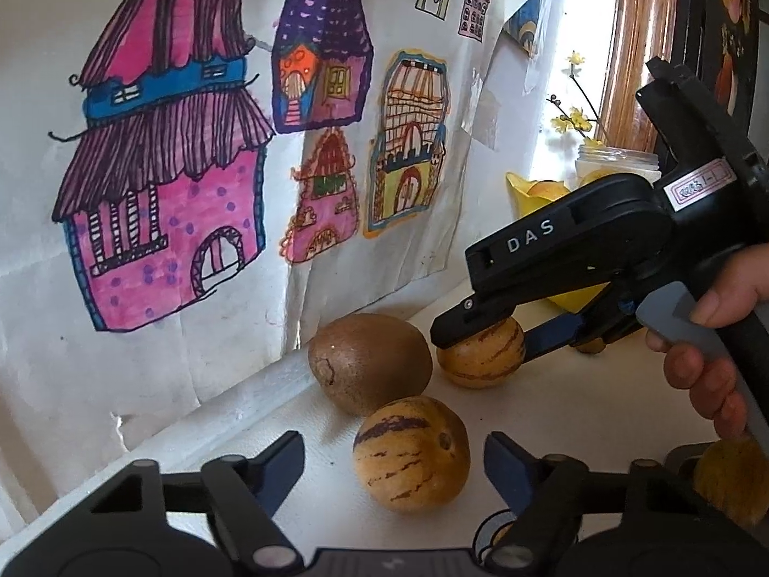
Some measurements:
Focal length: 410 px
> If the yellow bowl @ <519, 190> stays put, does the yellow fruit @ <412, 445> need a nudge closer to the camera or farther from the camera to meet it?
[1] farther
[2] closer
1
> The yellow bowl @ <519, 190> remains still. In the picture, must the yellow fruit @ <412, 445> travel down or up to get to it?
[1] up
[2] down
1
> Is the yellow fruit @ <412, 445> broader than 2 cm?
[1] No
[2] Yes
2
